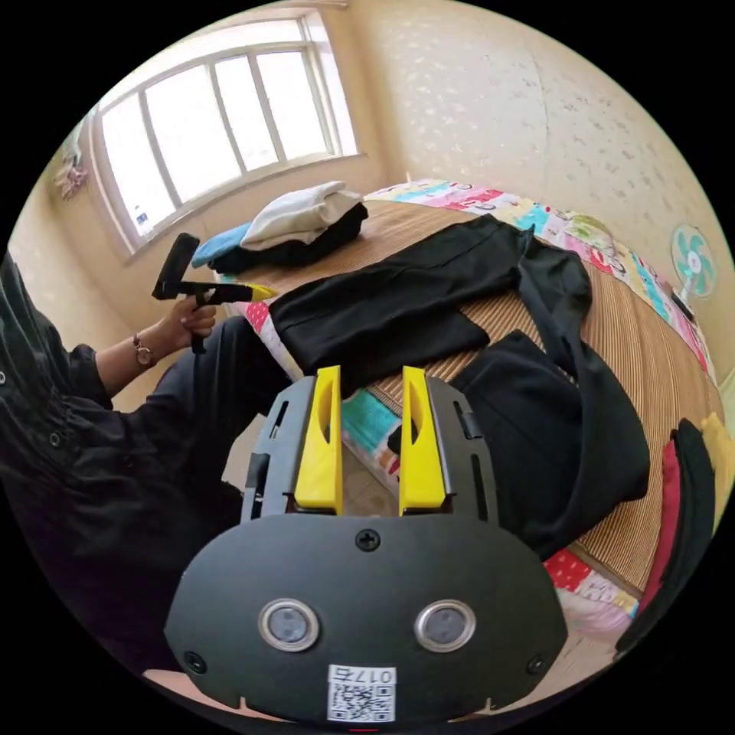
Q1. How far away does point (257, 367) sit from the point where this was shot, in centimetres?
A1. approx. 47.4 centimetres

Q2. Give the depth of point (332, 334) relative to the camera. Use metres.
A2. approx. 0.354 metres

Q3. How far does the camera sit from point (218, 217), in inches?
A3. approx. 41.5 inches

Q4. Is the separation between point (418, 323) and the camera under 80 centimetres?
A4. yep

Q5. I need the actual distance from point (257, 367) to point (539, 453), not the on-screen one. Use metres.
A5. approx. 0.561 metres

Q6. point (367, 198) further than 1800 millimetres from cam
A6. nope

